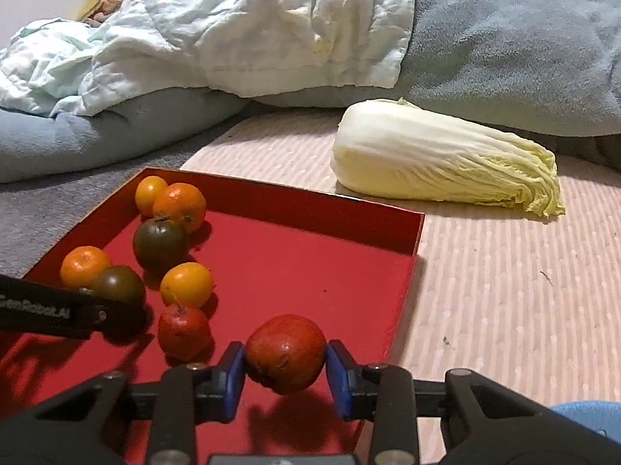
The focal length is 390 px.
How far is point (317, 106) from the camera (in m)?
0.440
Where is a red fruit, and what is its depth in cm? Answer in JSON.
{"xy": [285, 352], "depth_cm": 13.0}
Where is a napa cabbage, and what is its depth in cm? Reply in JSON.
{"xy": [443, 159], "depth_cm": 26.8}
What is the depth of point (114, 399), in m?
0.075
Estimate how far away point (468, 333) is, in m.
0.204
